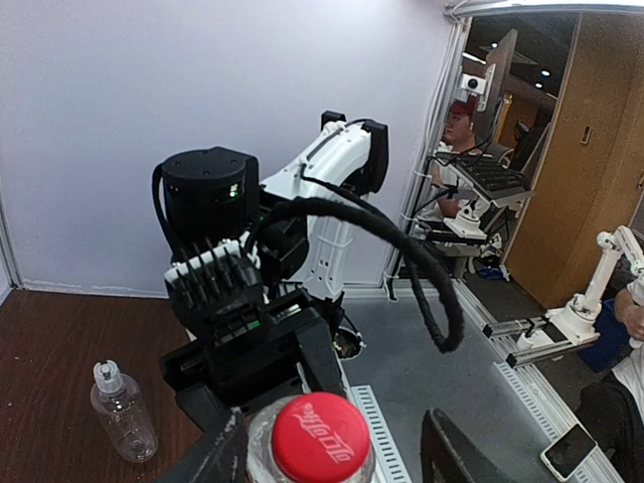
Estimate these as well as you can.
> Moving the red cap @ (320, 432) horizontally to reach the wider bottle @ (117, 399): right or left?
left
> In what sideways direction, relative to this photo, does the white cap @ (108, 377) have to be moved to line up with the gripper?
right
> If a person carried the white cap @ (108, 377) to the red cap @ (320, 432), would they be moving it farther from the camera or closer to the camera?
closer
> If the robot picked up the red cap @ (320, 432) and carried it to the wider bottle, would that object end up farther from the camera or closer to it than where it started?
farther
